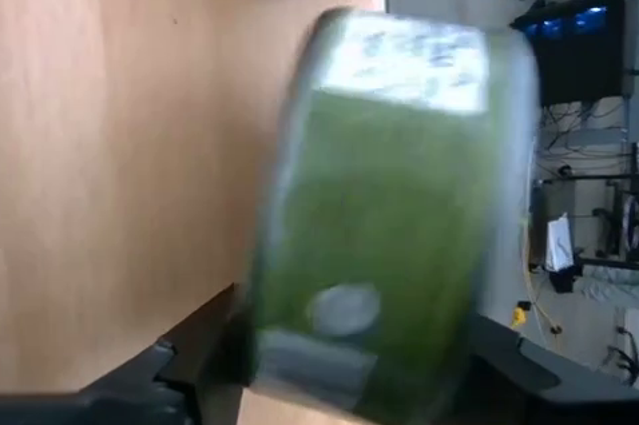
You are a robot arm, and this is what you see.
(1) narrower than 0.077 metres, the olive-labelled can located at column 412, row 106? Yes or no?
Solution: yes
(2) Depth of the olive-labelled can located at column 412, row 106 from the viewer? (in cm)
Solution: 7.0 centimetres
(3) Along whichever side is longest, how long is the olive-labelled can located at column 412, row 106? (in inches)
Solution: 3.0 inches
